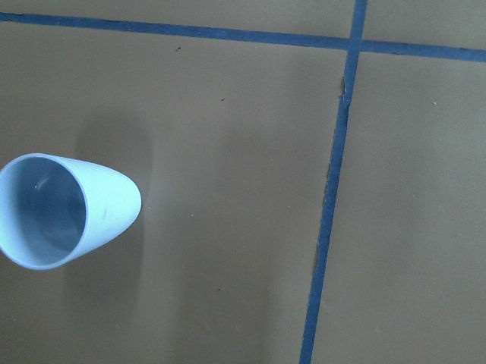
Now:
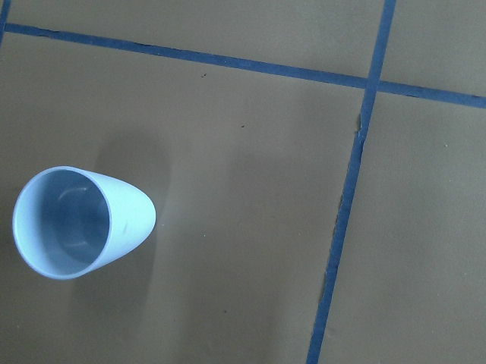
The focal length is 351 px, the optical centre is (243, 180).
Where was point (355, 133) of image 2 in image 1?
[340, 97]
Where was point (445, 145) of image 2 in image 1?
[433, 103]
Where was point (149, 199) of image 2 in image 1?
[133, 182]
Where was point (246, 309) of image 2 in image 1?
[240, 286]
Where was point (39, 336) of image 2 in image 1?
[35, 328]
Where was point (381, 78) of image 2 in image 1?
[363, 37]
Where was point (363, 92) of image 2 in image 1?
[345, 54]
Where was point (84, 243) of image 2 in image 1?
[67, 230]
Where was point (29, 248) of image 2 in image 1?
[7, 240]
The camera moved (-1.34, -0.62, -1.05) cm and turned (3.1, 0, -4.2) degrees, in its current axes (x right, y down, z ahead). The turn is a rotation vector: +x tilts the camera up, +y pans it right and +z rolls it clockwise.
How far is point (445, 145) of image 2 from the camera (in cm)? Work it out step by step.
Match in image 1: (433, 103)
Lens distortion: small
Without the rotation = (433, 103) rotated by (-3.1, 0, 4.2) degrees = (436, 137)
Parallax in x = 436 − 445 = -9 px, too small to triangulate
Estimated depth ≈ 30.8 cm
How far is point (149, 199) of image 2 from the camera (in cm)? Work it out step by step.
Match in image 1: (133, 182)
Lens distortion: small
Without the rotation = (133, 182) rotated by (-3.1, 0, 4.2) degrees = (132, 193)
Parallax in x = 132 − 149 = -17 px
Pixels from centre = 132 − 243 = -111 px
Depth = (focal length × move right − pixels from centre × move ahead) ÷ parallax = (351 × (-1.34) − (-111) × (-1.05)) ÷ (-17) = (-470.34 − 116.55) ÷ (-17) = -586.89 ÷ (-17) = 34.5 cm
